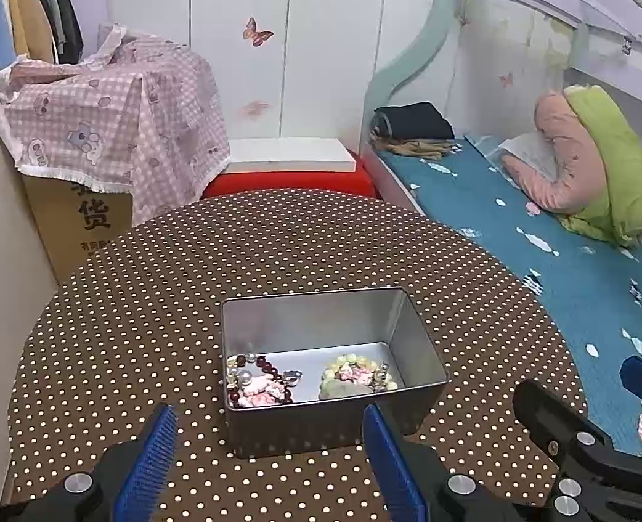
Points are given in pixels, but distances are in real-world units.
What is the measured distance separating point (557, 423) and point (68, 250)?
4.236ft

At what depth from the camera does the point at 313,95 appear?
1.62m

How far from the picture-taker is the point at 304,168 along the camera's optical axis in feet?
4.92

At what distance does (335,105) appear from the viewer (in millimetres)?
1663

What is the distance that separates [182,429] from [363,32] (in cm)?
169.1

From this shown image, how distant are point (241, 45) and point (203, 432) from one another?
5.214ft

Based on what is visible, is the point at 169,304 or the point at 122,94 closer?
the point at 169,304

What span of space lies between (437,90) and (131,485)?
192.0cm

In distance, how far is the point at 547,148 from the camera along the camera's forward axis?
1.35 m

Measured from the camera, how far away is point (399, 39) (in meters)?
1.50

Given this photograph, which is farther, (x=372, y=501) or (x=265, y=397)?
(x=265, y=397)

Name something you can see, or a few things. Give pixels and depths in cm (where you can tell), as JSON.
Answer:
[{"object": "checked cloth", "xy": [111, 105], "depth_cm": 78.2}, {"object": "open metal tin", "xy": [419, 350], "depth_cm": 27.1}, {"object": "blue cover", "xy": [548, 258], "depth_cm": 106.7}, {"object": "round brown polka-dot table", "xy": [161, 295], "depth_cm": 36.1}, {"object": "red stool", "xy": [289, 185]}, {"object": "pale green bead bracelet", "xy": [350, 377]}]

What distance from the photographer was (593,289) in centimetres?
97.5

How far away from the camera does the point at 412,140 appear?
1.52 m

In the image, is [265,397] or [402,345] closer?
[265,397]

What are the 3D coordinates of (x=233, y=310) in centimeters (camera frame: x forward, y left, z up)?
(27.3, 6.4, -3.6)

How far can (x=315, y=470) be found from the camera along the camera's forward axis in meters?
0.24

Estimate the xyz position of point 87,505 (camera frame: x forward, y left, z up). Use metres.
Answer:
(0.056, 0.048, -0.050)
